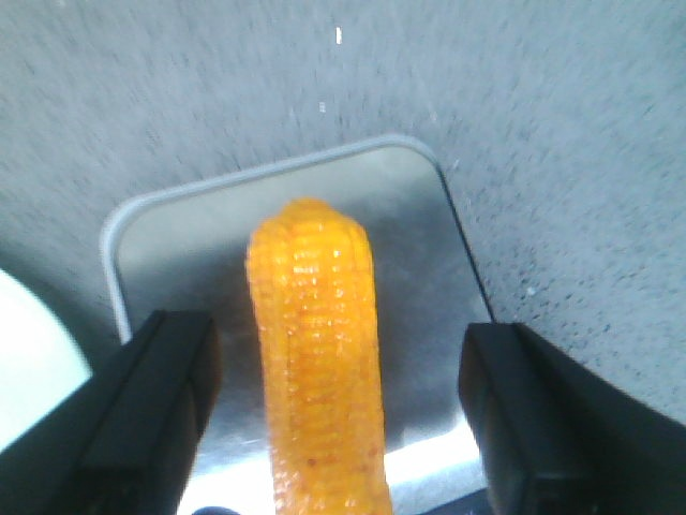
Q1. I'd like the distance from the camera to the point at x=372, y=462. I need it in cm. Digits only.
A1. 15.5

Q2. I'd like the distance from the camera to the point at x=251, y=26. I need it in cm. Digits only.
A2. 26.3

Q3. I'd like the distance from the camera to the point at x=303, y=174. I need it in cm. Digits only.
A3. 21.6

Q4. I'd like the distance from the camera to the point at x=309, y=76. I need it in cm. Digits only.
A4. 26.1

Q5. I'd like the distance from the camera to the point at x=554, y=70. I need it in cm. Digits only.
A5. 28.0

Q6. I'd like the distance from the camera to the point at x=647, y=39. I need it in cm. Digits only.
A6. 29.2

